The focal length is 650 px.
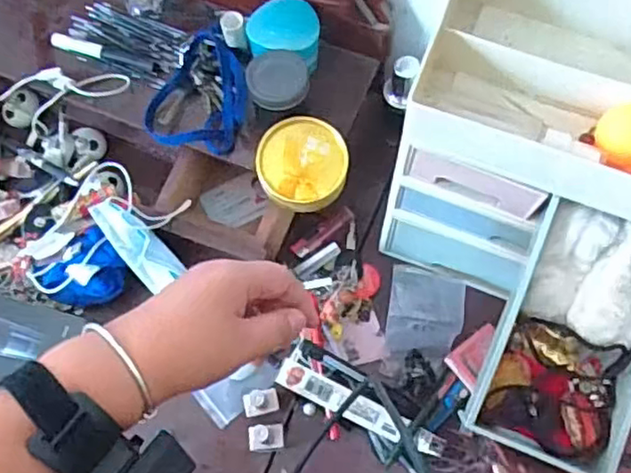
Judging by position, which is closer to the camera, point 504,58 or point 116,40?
point 504,58

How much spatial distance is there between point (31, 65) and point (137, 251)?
241mm

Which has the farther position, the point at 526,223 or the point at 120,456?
the point at 526,223

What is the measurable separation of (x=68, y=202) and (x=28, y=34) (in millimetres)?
186

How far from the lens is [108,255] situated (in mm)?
650

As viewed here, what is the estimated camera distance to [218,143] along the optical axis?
2.112 ft

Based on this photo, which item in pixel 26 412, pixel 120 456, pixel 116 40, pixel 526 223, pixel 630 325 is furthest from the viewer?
pixel 116 40

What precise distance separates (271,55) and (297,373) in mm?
298

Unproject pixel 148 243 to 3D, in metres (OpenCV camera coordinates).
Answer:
(-0.163, 0.007, 0.629)

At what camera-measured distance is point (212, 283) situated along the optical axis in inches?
15.03

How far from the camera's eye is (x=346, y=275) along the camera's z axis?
0.65m

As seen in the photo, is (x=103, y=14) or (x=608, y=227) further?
(x=103, y=14)

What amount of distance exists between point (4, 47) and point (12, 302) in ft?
0.92

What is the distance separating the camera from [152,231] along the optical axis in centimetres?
62.7

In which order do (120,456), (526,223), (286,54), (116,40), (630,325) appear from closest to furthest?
(120,456) < (630,325) < (526,223) < (286,54) < (116,40)

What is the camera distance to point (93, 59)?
25.99 inches

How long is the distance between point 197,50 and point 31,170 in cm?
24.0

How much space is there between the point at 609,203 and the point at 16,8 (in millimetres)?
625

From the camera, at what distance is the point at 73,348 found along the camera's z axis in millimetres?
348

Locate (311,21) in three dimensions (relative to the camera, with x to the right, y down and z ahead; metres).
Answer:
(-0.004, -0.203, 0.609)

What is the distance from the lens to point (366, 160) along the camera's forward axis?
68.9cm

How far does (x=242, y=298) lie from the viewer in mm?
395

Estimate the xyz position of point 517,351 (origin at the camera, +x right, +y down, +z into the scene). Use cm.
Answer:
(14.6, 8.3, 46.7)
